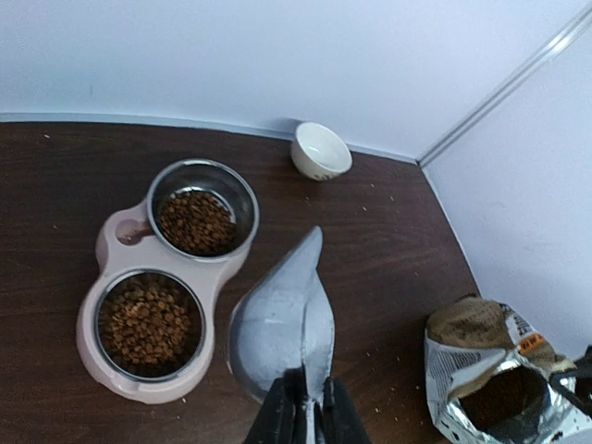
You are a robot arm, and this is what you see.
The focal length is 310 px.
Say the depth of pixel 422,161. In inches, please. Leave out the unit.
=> 35.6
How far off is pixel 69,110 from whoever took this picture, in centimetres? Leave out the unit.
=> 38.0
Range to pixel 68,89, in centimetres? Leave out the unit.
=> 35.3
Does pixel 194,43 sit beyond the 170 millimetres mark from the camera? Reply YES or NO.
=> YES
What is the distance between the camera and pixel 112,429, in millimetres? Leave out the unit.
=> 239
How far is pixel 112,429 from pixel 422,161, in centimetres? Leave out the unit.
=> 97.2
